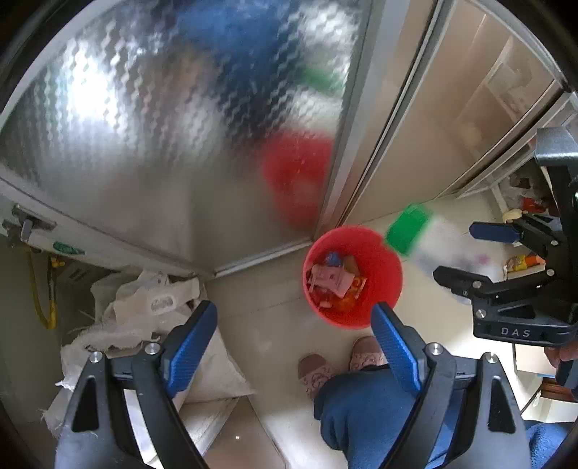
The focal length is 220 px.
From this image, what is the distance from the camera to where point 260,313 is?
583 mm

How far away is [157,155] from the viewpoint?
0.504 feet

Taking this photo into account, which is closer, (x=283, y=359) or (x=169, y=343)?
(x=169, y=343)

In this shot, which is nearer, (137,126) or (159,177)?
(137,126)

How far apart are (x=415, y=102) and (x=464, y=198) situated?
0.706 m

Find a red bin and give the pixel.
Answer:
(352,278)

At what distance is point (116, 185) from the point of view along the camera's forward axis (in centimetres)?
15.6

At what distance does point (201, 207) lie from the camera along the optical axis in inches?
10.71

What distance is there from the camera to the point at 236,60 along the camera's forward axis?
9.9 cm

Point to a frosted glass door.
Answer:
(163, 126)

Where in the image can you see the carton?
(415, 235)

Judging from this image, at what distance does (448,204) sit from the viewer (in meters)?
0.643

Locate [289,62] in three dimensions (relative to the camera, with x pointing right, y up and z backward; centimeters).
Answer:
(-0.3, 12.5, -11.2)

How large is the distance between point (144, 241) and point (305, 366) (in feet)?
1.550

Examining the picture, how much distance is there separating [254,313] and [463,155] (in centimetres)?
66.9

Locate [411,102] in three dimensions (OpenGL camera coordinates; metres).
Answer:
(0.134, 0.159, -0.182)

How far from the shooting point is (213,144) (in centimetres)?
17.2

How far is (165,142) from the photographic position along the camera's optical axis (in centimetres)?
14.4

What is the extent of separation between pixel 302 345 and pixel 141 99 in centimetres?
61.2

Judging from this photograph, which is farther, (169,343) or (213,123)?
(213,123)
